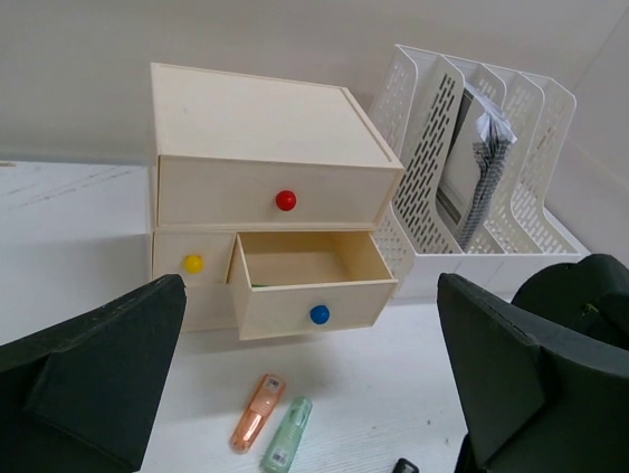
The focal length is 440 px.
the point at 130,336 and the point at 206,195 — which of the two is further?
the point at 206,195

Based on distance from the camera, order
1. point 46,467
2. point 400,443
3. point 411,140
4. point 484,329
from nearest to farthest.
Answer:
point 46,467 < point 484,329 < point 400,443 < point 411,140

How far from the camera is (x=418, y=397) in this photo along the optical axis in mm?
522

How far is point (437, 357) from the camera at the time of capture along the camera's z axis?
57.6 centimetres

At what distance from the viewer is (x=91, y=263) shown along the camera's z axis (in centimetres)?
54.2

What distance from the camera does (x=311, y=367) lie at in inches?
20.24

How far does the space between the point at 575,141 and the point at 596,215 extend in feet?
0.544

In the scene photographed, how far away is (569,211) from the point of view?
0.938 metres

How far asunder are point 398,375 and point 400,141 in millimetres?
321

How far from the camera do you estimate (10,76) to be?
59.5 cm

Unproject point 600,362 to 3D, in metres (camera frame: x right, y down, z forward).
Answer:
(0.047, 0.021, 0.070)

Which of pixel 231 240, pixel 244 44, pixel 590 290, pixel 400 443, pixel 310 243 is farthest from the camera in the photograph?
pixel 244 44

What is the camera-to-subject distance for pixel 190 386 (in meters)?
0.459

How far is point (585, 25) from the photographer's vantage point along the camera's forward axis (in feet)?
2.651

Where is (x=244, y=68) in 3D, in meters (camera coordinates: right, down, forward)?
(-0.109, -0.261, 0.680)

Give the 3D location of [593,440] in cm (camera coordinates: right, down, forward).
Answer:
(4.0, 2.9, 6.2)

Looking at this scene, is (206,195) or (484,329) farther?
(206,195)

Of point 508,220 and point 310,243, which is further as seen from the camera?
point 508,220

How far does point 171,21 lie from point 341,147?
1.169ft

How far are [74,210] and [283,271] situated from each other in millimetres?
318

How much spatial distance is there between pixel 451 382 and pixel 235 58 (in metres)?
0.556

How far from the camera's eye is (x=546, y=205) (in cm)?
98.9

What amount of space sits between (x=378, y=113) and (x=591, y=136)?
0.519 m
